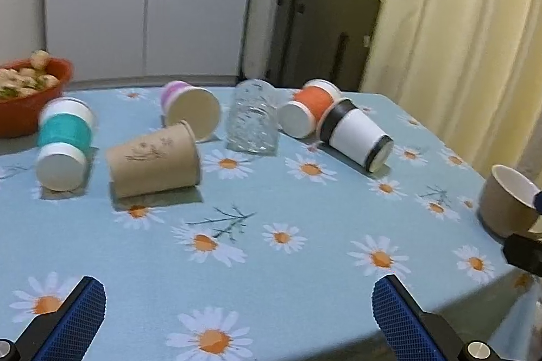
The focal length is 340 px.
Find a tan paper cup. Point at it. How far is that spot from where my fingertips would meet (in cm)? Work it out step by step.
Where the fingertips would meet: at (240, 274), depth ~ 13.1 cm
Tan paper cup: at (162, 160), depth ~ 31.7 cm
Ahead = object depth - fingertip depth = 31.7 - 13.1 = 18.6 cm
Right of the fingertips ~ -7.5 cm
Down from the fingertips ~ -6.0 cm
Total distance = sqrt(ahead**2 + right**2 + down**2) = sqrt(18.6**2 + (-7.5)**2 + (-6.0)**2) = 20.9 cm
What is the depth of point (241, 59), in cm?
174.1
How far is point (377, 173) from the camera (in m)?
0.441
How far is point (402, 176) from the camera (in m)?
0.445
